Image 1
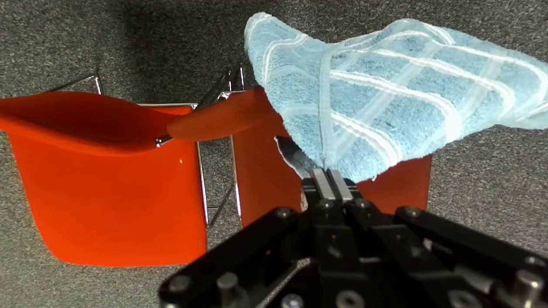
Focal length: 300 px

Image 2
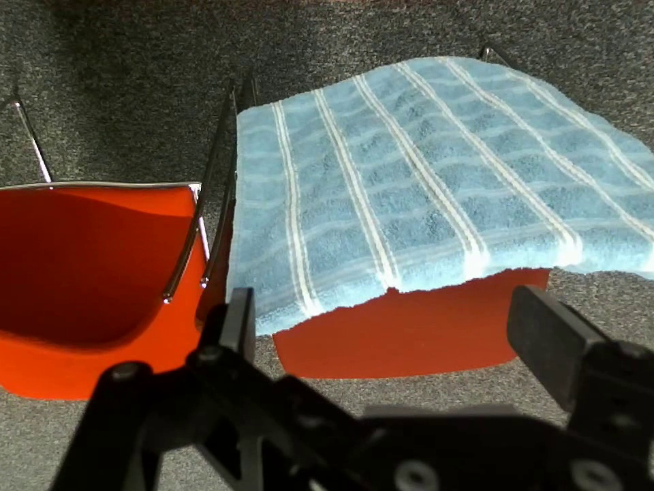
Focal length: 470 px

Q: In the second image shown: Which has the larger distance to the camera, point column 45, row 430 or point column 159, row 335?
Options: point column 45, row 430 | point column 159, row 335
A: point column 45, row 430
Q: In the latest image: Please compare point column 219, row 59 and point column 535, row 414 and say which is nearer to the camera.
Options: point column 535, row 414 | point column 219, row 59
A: point column 219, row 59
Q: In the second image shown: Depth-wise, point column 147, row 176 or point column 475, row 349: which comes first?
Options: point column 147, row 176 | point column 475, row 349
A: point column 475, row 349
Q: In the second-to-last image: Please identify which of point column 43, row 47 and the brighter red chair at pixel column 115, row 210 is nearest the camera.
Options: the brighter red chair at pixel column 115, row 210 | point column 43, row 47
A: the brighter red chair at pixel column 115, row 210
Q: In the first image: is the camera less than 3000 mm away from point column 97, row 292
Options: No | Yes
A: Yes
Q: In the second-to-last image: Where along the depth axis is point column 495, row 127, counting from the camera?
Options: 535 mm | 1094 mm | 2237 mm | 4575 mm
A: 1094 mm
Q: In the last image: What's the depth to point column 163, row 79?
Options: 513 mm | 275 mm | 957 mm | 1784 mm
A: 957 mm
